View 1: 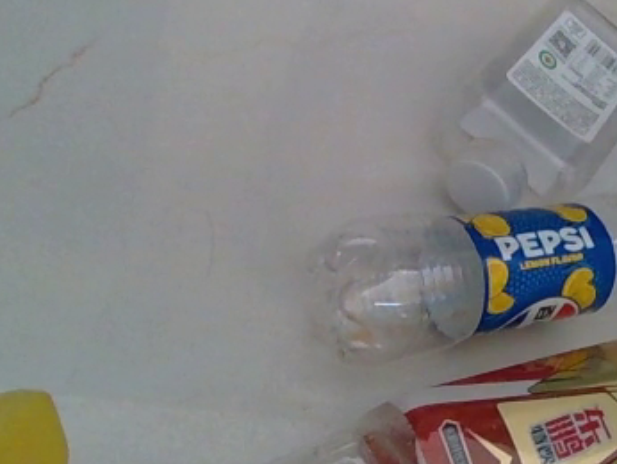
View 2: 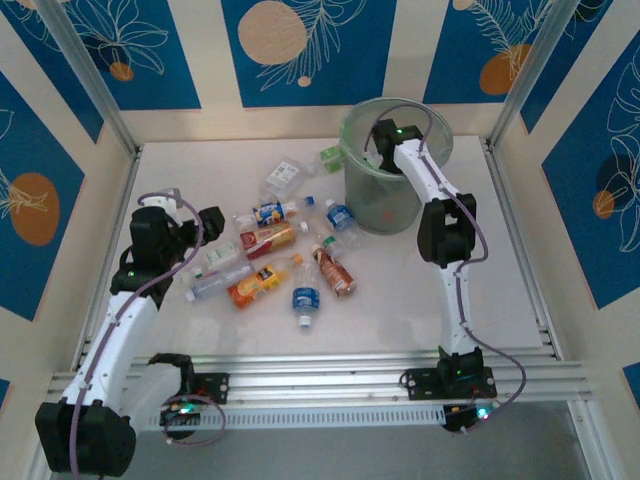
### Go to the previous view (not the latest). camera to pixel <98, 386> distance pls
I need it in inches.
approximately 11.8 inches

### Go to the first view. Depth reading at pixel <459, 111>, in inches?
approximately 15.3 inches

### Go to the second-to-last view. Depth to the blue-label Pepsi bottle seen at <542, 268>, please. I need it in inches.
approximately 12.2 inches

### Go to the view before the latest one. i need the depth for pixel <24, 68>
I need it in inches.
approximately 14.0 inches

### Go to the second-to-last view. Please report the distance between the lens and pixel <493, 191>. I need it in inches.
approximately 13.6 inches

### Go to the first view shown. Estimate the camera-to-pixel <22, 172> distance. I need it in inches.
approximately 13.0 inches

